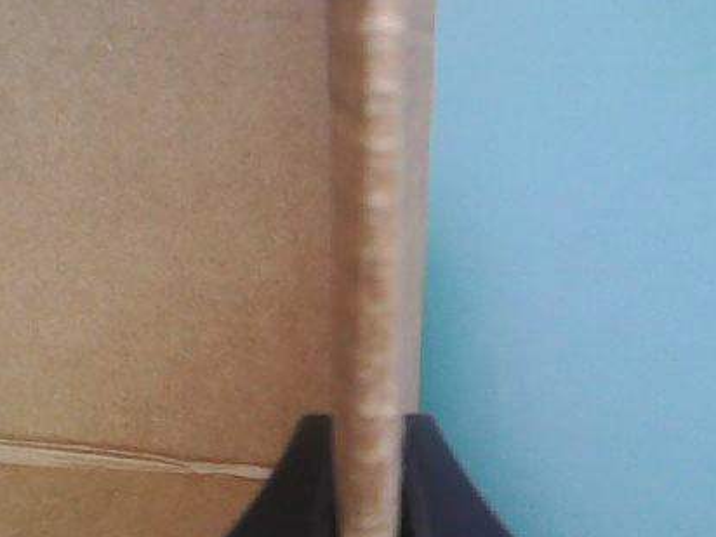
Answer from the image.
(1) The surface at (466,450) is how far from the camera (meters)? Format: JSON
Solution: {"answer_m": 0.353}
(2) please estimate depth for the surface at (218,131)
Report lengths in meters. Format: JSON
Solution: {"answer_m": 0.170}
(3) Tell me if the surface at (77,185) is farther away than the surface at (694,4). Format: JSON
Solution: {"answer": false}
